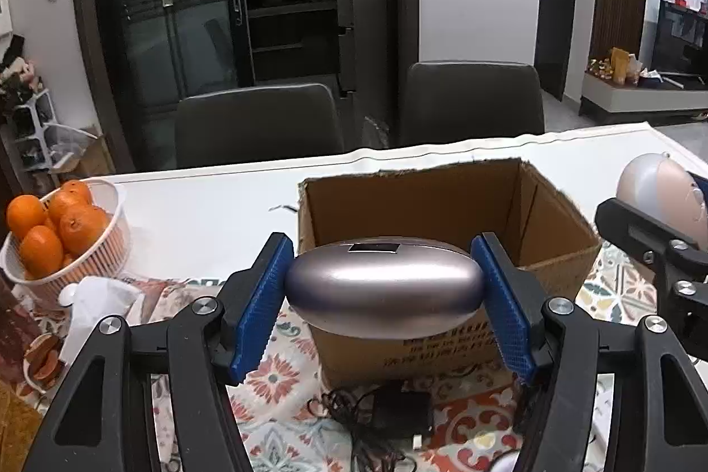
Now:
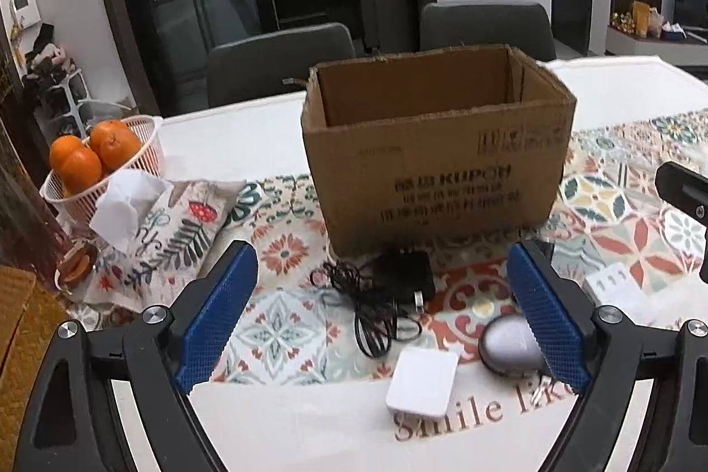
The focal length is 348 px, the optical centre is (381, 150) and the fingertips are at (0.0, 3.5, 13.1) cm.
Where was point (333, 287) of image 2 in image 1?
[331, 417]
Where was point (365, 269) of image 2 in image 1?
[363, 400]
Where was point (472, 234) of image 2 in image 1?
[473, 363]
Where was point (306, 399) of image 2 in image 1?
out of view
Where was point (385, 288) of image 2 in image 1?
[386, 430]
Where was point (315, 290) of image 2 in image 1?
[312, 422]
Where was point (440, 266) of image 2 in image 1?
[441, 398]
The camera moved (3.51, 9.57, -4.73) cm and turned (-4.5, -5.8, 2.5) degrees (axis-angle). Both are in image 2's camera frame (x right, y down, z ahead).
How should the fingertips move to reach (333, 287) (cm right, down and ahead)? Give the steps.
Same point in image 1: (331, 417)
Lens distortion: too large to triangulate
Depth by eye ≈ 29.3 cm
Right of the camera ≈ -4.3 cm
Down from the camera ≈ 12.3 cm
Offset = (right, down, depth) - fingertips = (-4.3, 12.3, 29.3) - (0.0, 3.5, 13.1) = (-4.3, 8.8, 16.2) cm
If I closed now, would that point be between the fingertips? no
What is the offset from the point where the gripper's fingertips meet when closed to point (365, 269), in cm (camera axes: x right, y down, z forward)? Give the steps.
Same point in image 1: (363, 400)
Lens distortion: too large to triangulate
Depth by eye ≈ 32.5 cm
Right of the camera ≈ -1.6 cm
Down from the camera ≈ 11.6 cm
Offset = (right, down, depth) - fingertips = (-1.6, 11.6, 32.5) - (0.0, 3.5, 13.1) = (-1.6, 8.1, 19.4) cm
If I closed now, would that point be between the fingertips? no
